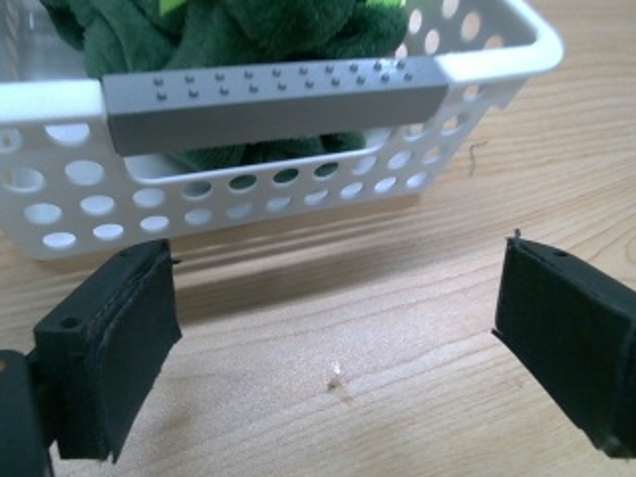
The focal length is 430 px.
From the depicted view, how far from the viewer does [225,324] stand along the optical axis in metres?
0.141

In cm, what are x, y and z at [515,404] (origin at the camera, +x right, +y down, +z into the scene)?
(6.5, 5.5, 14.6)

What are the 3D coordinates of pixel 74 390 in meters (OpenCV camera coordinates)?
(-0.036, 0.023, 0.062)

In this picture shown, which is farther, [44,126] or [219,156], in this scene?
[219,156]

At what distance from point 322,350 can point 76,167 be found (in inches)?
3.62

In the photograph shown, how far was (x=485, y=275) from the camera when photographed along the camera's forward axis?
173 millimetres

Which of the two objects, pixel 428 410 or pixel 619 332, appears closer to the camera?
pixel 619 332

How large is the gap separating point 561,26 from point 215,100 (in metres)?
0.303

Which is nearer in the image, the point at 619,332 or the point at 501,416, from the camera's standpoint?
the point at 619,332

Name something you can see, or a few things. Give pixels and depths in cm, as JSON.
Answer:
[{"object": "grey handle strip", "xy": [275, 100], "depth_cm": 9.4}]

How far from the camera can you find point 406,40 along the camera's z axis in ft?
0.602

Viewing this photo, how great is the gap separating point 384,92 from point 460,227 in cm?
9.6

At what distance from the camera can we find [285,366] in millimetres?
138

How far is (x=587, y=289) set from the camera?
0.250 feet

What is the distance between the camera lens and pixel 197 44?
0.116m

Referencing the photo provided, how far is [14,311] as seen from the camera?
0.425 feet

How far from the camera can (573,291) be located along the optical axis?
0.256ft

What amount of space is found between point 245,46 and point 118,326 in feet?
0.258
